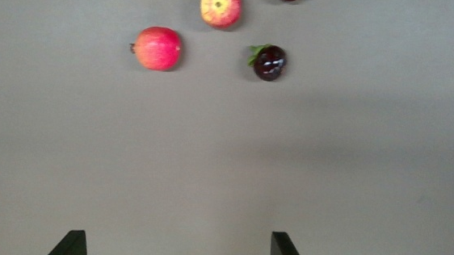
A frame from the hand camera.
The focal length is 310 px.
The real-world width of the red fruit at (157, 47) is close to 8.6 centimeters.
The distance between the lens and the red fruit at (157, 47) is 52.4 centimeters.
